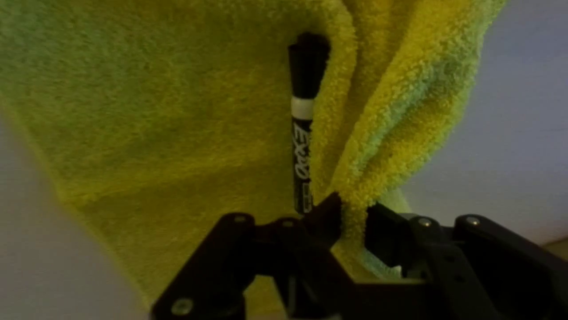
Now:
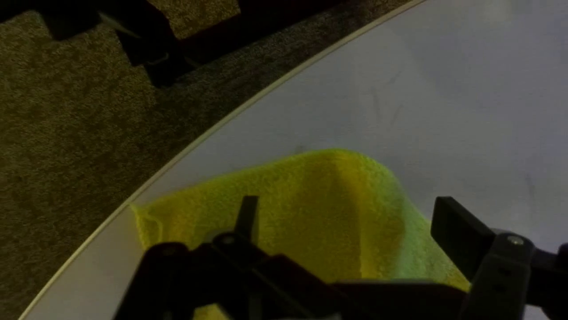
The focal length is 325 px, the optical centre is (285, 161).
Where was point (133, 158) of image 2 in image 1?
out of view
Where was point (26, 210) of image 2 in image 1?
out of view
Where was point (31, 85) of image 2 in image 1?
out of view
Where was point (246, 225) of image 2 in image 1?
on the gripper
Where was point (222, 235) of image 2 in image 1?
on the gripper
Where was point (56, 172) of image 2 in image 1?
out of view
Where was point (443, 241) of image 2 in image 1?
on the gripper
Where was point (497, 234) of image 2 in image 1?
on the gripper
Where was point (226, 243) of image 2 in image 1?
on the gripper
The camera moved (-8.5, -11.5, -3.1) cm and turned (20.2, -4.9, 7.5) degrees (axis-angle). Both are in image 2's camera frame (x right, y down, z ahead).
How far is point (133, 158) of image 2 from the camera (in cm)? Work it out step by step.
Match in image 1: out of view, so can't triangulate
Depth: about 95.1 cm
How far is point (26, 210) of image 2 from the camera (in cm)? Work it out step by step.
Match in image 1: out of view, so can't triangulate
Depth: about 97.4 cm
